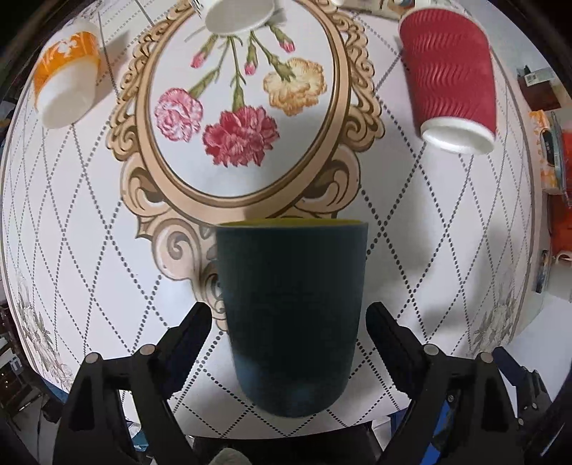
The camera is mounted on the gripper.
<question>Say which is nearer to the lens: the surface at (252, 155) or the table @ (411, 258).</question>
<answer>surface at (252, 155)</answer>
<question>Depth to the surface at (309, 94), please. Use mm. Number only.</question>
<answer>130</answer>
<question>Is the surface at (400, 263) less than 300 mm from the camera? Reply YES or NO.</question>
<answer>YES</answer>
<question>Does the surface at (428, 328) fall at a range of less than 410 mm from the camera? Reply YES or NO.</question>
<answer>YES</answer>
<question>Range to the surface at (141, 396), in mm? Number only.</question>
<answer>42</answer>
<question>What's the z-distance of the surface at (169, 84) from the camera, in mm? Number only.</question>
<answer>117</answer>
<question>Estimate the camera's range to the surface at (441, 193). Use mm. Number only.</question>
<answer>149</answer>
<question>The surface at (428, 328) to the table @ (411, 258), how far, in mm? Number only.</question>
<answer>79</answer>
